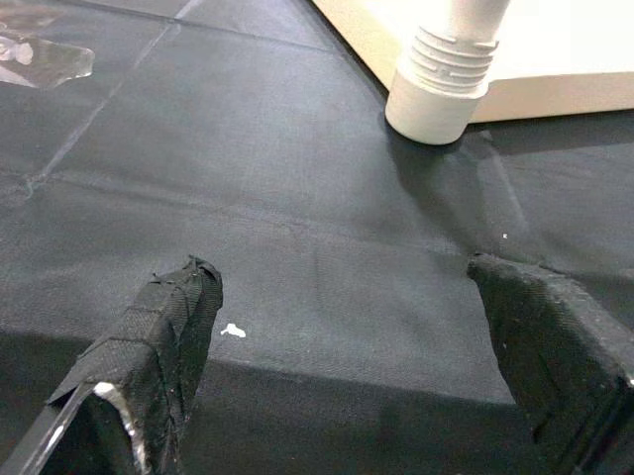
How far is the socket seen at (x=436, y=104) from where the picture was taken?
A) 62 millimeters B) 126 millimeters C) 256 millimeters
C
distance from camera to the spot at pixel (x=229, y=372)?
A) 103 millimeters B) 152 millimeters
B
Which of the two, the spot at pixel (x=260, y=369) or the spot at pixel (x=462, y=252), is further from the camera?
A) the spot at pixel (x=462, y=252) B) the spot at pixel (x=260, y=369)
A
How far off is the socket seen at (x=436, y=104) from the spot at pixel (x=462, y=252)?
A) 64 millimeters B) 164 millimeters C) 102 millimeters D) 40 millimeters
C
